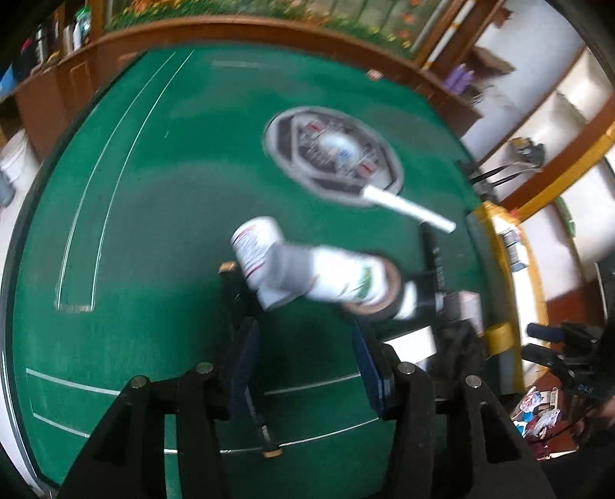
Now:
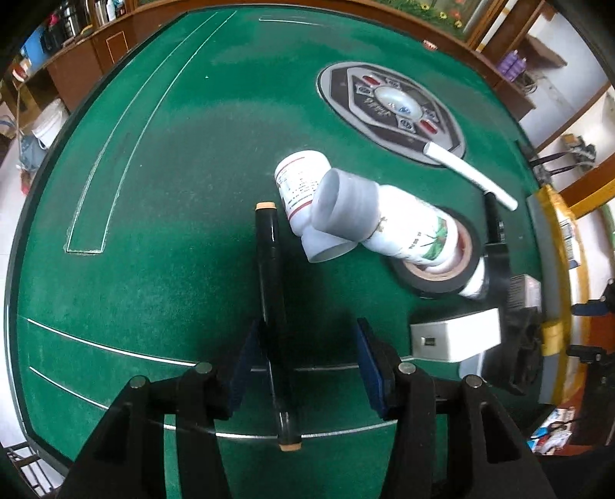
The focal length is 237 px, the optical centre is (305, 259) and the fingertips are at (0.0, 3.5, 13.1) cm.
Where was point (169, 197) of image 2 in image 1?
[146, 257]
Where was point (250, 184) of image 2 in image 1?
[214, 244]
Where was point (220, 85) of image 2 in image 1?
[179, 143]
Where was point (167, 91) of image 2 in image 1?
[131, 148]
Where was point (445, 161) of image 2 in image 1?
[381, 200]
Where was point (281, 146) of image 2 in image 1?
[237, 206]
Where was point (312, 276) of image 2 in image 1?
[269, 320]
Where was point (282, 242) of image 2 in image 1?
[244, 293]
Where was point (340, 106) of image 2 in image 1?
[286, 160]
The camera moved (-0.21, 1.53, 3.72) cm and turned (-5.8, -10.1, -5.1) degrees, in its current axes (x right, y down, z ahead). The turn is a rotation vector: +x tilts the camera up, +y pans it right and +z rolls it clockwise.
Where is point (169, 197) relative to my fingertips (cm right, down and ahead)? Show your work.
In image 1: (146, 257)
Lens distortion: too large to triangulate
Estimated depth ~ 14.0 cm
Right of the camera ~ -9.3 cm
Down from the camera ~ -4.3 cm
From the fingertips = (right, down, depth) - fingertips = (-9.3, -4.3, 14.0) - (0.0, 3.5, 13.1) = (-9.3, -7.8, 0.9) cm
Would closing now pinch that exact spot? no
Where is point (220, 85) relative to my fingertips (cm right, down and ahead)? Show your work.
In image 1: (179, 143)
Lens distortion: too large to triangulate
Estimated depth ~ 17.8 cm
Right of the camera ~ -8.5 cm
Down from the camera ~ -17.4 cm
From the fingertips = (right, down, depth) - fingertips = (-8.5, -17.4, 17.8) - (0.0, 3.5, 13.1) = (-8.5, -20.9, 4.7) cm
Would closing now pinch that exact spot? no
